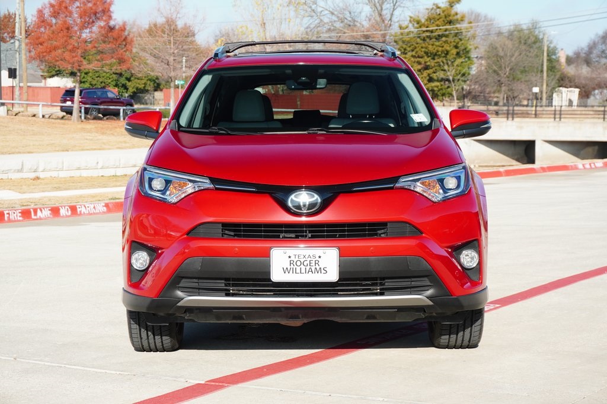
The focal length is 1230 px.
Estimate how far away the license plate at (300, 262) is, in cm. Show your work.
Opposite edges: (270, 264), (339, 264)
True span ≈ 30.7 cm
Apparent span = 339 − 270 = 69 px
Distance = focal length × true span ÷ apparent span = 1230 × 30.7 ÷ 69 = 547.3 cm
